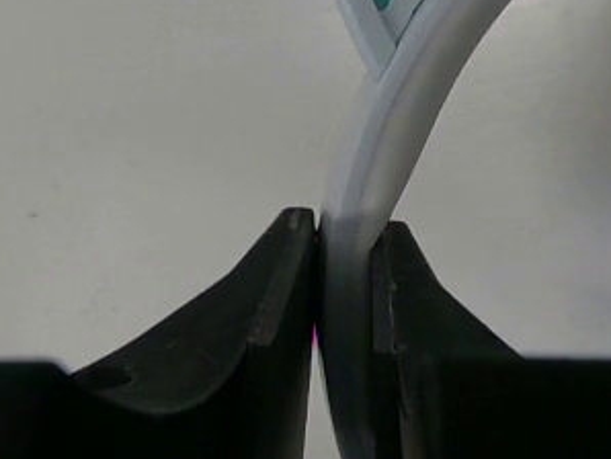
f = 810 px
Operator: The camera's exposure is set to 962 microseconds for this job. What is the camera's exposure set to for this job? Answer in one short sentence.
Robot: The exposure is set to 962 microseconds.
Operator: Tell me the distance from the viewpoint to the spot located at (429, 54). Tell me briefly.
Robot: It's roughly 12.2 cm from the lens.
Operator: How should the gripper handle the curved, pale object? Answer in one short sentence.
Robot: Hold it firmly but gently so that it doesn't slip or bend.
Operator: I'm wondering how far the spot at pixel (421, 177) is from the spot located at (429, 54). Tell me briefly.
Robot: Around 16.8 cm.
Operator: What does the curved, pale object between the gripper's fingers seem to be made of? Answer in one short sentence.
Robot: It seems to be made of smooth plastic.
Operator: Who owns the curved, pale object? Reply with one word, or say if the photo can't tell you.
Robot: Unknown
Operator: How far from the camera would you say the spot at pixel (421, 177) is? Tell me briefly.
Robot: About 28.8 cm from the camera.
